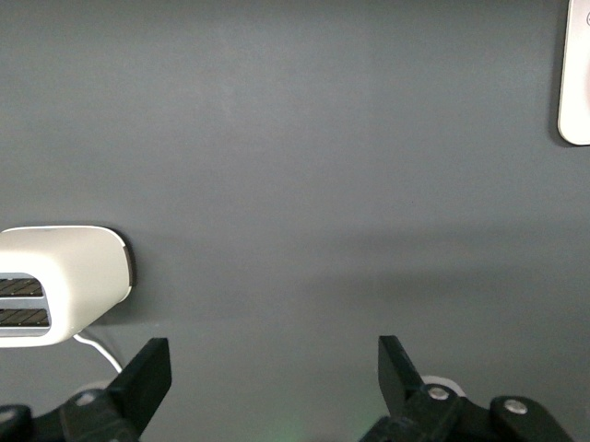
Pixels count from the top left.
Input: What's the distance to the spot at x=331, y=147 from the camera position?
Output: 53.4 cm.
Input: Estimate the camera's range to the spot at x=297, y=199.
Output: 55.4 cm.
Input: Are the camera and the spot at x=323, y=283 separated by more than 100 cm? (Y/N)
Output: N.
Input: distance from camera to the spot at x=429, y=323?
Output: 58.5 cm.
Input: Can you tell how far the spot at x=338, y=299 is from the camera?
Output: 58.5 cm.
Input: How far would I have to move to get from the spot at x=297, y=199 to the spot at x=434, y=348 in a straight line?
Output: 33.9 cm.
